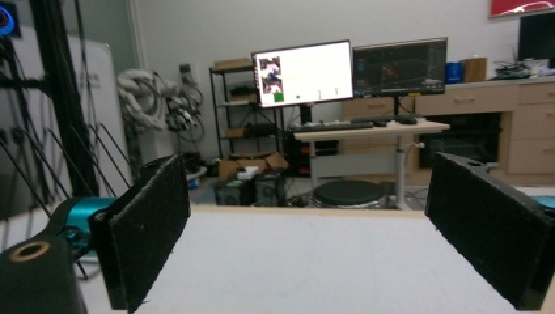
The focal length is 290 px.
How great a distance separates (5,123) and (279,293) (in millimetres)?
1506

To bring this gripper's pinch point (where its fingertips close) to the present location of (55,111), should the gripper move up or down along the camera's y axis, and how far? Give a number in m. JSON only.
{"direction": "up", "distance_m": 0.201}

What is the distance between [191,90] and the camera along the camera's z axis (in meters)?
3.45

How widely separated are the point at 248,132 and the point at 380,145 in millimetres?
1456

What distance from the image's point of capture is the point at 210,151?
354.5 cm

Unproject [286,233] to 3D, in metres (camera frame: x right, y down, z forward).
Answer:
(0.012, 0.113, 0.416)

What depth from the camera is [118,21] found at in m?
3.16

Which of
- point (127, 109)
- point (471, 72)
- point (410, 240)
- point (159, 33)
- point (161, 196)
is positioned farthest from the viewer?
point (159, 33)

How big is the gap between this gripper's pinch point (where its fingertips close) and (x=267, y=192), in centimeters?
176.8

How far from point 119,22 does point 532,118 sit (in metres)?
4.05

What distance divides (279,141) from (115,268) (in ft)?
10.42

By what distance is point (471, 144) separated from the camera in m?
2.37

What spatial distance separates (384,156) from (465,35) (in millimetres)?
1688

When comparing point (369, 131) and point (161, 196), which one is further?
point (369, 131)

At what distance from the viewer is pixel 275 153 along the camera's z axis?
296.6 cm

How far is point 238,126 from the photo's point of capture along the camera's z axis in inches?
140.93

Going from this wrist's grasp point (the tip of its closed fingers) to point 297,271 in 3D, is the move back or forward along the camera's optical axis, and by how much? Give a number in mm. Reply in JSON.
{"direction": "forward", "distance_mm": 209}

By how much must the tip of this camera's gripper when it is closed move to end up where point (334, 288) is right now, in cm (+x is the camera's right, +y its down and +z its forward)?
(4.9, 12.8, 17.6)

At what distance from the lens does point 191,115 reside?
3125mm

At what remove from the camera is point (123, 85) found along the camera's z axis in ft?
8.56

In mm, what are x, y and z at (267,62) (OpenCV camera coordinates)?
(-64, -593, 1792)

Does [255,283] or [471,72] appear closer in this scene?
[255,283]

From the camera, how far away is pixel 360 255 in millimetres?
343

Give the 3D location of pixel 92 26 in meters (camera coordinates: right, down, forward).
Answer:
(-1.838, -1.283, 2.794)

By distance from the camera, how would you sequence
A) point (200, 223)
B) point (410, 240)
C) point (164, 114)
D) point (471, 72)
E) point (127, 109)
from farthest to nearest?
1. point (164, 114)
2. point (127, 109)
3. point (471, 72)
4. point (200, 223)
5. point (410, 240)

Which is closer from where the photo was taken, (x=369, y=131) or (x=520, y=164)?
(x=369, y=131)

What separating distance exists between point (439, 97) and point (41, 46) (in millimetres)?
2533
